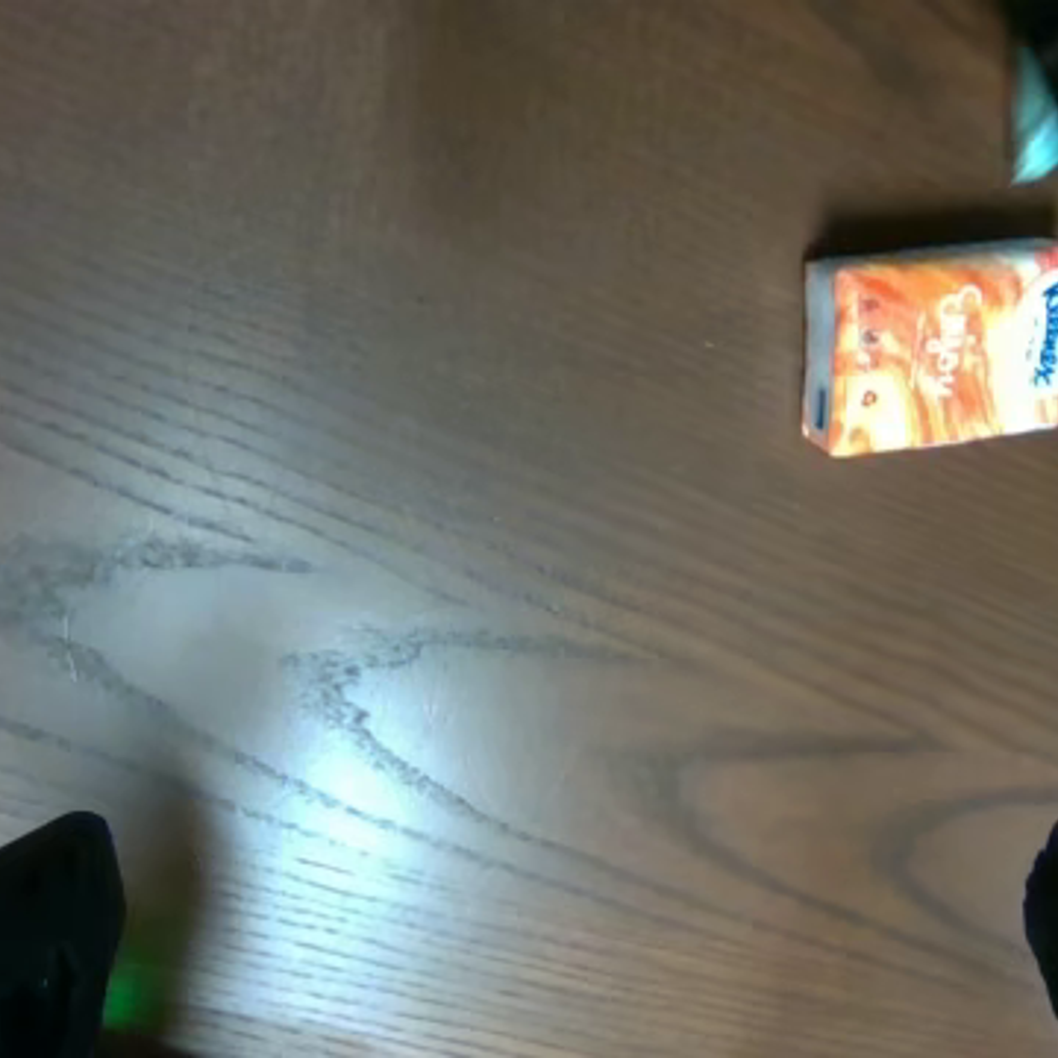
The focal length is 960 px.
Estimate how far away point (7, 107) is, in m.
0.232
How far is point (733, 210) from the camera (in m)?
0.267
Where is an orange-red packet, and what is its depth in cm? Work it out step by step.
Pixel: (947, 324)
Opposite edges: (936, 252), (954, 442)
Size in the image = √((954 − 936)² + (442 − 252)²) = 191 px
Actual size ≈ 5.3 cm
Depth = focal length × actual size ÷ size in the image = 960 × 5.3 ÷ 191 = 26.6 cm
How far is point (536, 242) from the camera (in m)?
0.262
